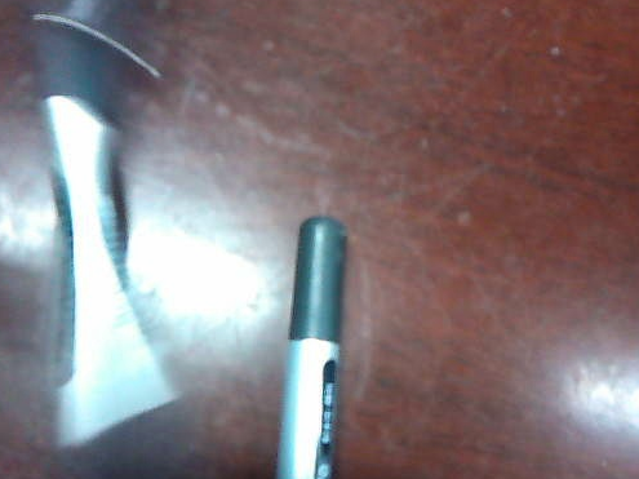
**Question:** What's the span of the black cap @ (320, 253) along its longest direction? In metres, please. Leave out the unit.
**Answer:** 0.024

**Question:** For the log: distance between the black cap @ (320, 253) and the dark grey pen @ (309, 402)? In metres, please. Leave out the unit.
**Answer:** 0.028

